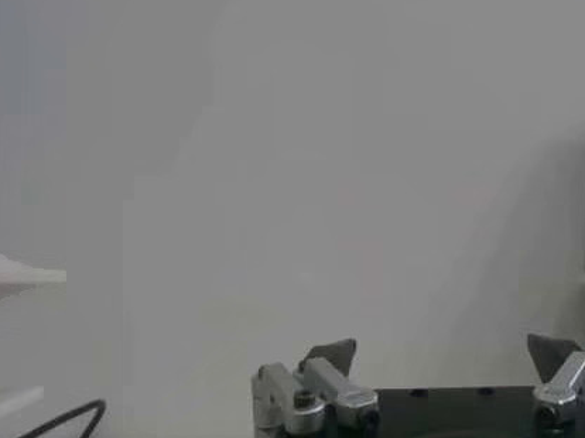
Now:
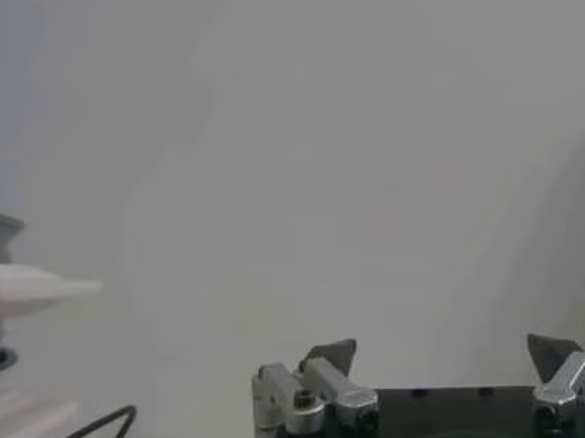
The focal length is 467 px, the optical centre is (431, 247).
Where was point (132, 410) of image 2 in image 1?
[101, 404]
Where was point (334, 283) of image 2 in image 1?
[306, 279]
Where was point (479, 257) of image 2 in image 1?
[450, 256]
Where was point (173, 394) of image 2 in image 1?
[143, 390]
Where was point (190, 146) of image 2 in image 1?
[162, 142]
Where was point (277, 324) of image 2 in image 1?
[249, 320]
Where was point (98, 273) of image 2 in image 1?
[67, 268]
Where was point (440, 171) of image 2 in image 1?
[412, 171]
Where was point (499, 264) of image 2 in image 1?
[470, 263]
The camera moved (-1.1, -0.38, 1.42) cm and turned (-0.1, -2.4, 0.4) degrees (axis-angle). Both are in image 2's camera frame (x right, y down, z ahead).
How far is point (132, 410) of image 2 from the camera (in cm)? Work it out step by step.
In image 1: (101, 404)
Lens distortion: small
Without the rotation = (101, 404) rotated by (0.1, 2.4, -0.4) degrees = (131, 401)
Parallax in y = 401 - 410 = -9 px, too small to triangulate
Depth by eye ~ 47.6 cm
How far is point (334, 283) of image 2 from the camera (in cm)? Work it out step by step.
In image 1: (306, 279)
Lens distortion: small
Without the rotation = (306, 279) rotated by (0.1, 2.4, -0.4) degrees = (327, 279)
Parallax in x = 327 - 334 = -7 px, too small to triangulate
Depth by eye ~ 57.1 cm
